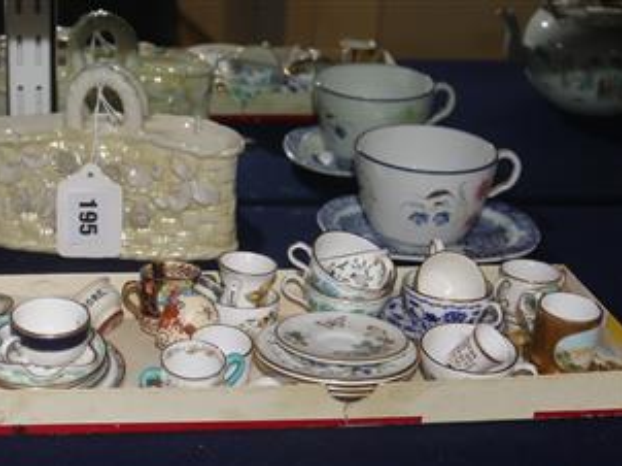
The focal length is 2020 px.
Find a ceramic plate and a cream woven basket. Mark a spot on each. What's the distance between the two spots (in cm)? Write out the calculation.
Ceramic plate: at (476, 244), depth ≈ 164.0 cm
Cream woven basket: at (128, 153), depth ≈ 159.4 cm
Difference in the image plane ≈ 29.3 cm
Depth difference = 164.0 − 159.4 = 4.6 cm
Total distance = √(difference in the image plane² + depth difference²) = √(29.3² + 4.6²) = 29.7 cm
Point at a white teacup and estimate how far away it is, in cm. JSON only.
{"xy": [427, 182], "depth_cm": 159.7}
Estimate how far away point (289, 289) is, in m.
1.557
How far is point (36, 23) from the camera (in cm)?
174.4
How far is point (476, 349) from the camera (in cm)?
141.6
